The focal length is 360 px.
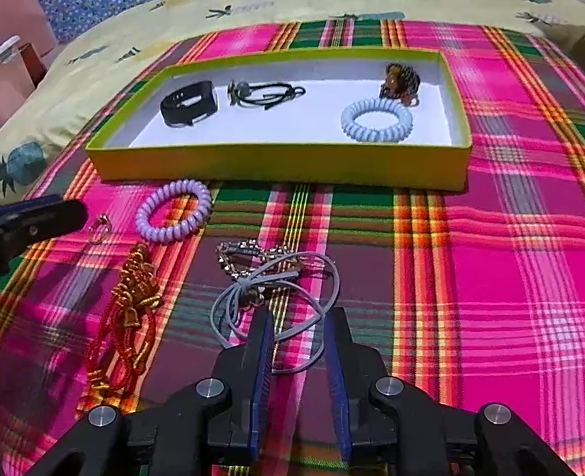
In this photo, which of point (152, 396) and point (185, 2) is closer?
point (152, 396)

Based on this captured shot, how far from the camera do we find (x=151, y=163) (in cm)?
23.5

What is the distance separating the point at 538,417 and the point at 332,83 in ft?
0.977

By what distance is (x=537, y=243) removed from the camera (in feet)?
0.541

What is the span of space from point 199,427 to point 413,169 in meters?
0.172

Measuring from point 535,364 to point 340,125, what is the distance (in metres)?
0.206

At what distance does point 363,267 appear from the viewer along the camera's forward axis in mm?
177

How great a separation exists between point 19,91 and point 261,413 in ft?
4.388

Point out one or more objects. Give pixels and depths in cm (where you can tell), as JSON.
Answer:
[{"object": "yellow tray", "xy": [280, 165], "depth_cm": 21.1}, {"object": "beaded chain", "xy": [255, 252]}]

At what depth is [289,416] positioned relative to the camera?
0.433 feet

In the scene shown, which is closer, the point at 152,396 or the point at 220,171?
the point at 152,396

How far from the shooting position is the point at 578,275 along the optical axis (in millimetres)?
146

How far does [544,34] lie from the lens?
557 millimetres

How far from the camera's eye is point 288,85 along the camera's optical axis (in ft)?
0.990

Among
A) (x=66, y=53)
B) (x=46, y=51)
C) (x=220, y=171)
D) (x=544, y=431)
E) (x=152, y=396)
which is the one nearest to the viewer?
(x=544, y=431)

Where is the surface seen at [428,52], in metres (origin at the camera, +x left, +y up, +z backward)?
(-0.118, 0.161, -0.263)

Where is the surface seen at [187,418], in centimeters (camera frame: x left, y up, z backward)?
(2.3, -3.9, -6.7)

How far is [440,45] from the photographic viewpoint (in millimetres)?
344
